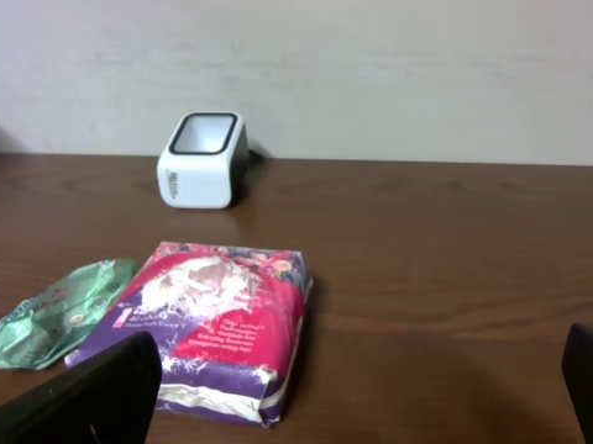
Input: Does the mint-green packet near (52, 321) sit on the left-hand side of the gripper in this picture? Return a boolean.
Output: True
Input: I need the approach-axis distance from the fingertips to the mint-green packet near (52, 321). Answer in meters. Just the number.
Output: 0.160
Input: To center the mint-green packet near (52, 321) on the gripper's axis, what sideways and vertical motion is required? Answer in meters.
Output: left by 0.222, down by 0.116
